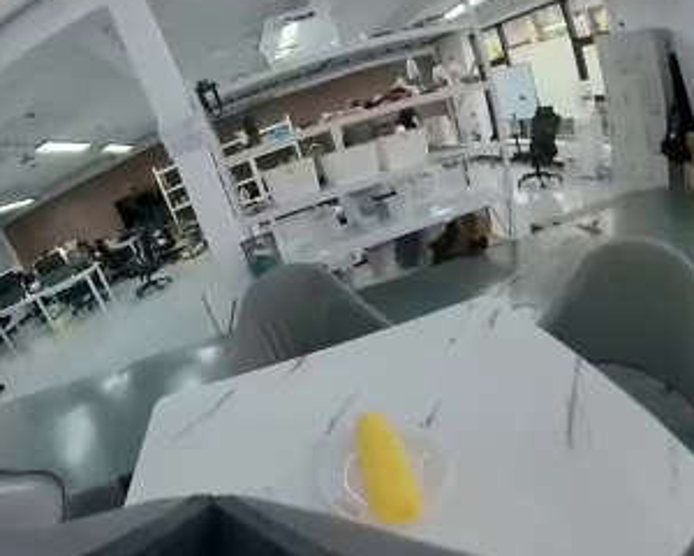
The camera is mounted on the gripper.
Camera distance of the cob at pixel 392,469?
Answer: approximately 0.35 m
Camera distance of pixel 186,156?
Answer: approximately 1.98 m
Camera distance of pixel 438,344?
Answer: approximately 0.62 m
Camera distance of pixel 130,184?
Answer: approximately 5.08 m
